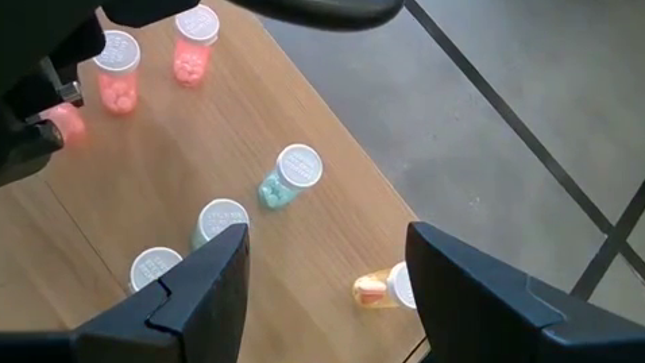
quick check: the spot at pixel (155, 238) or the spot at pixel (382, 114) closer to cam?
Answer: spot at pixel (155, 238)
Could you estimate how much farther the spot at pixel (112, 107) is from the camera than the spot at pixel (524, 297)? Measure in cm.
Answer: 20.6
how far between the spot at pixel (396, 136) and the spot at pixel (112, 107)
Measure in cm.
Answer: 137.8
Estimate depth: the spot at pixel (396, 136). Measure in cm.
Answer: 159.1
How far away does the spot at pixel (180, 16) sit from the point where this was shot? Measure in cm.
Answer: 25.7
From this vantage point, how far off is the spot at pixel (180, 46)? Measure in cm.
Answer: 27.1
